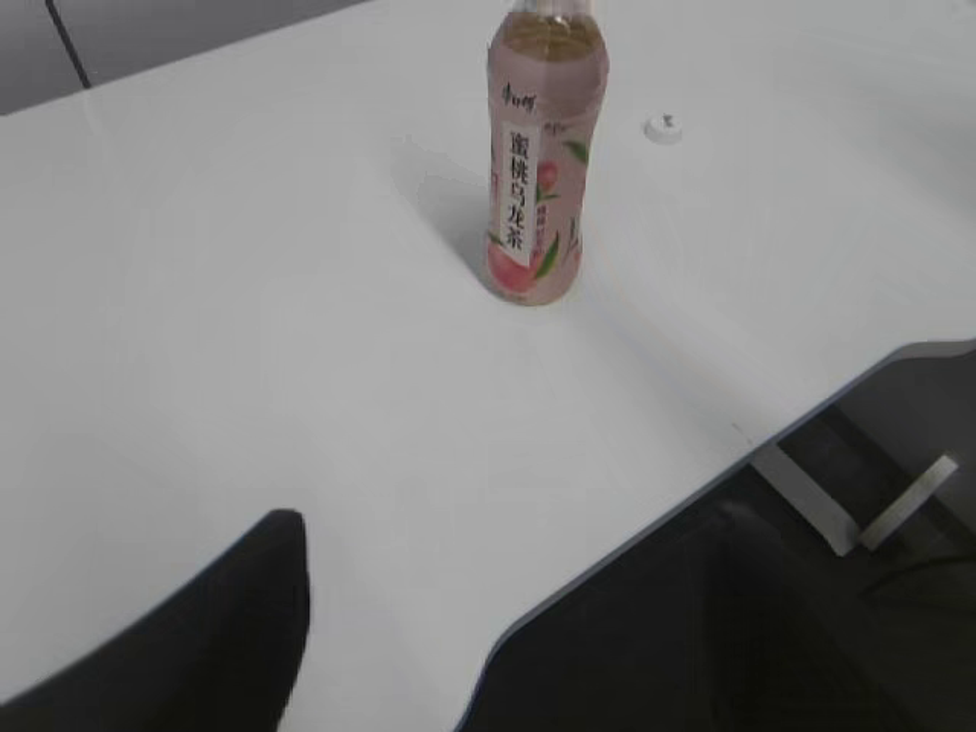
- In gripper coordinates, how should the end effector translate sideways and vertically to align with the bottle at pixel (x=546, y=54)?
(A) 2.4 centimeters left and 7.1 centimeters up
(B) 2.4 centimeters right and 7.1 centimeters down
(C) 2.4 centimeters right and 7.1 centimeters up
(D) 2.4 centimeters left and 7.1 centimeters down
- C
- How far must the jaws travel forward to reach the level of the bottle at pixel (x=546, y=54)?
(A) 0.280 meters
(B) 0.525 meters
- A
